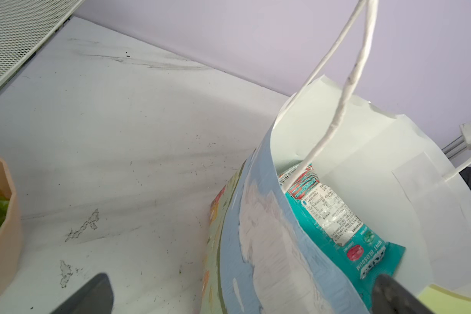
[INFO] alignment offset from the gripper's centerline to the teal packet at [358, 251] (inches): right by 4.5, down by 4.8
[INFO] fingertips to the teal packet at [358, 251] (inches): 8.2
